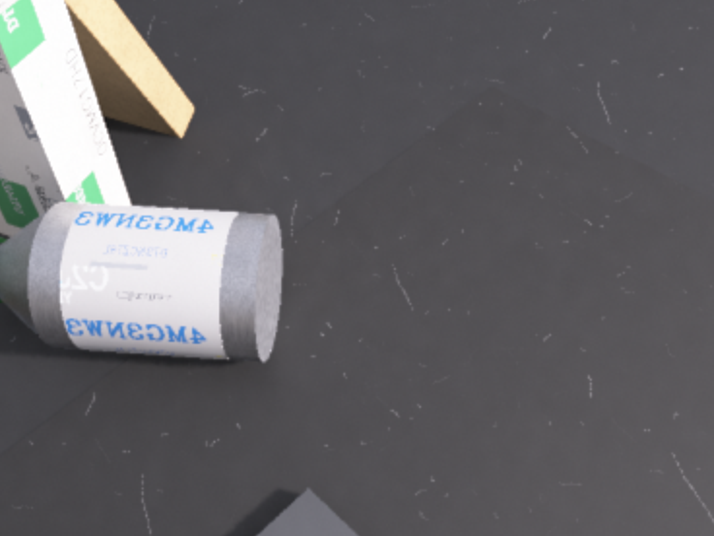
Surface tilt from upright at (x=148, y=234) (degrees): 88
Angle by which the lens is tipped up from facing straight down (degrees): 41
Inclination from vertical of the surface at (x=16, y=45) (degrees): 0
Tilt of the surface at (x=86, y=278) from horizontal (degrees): 40
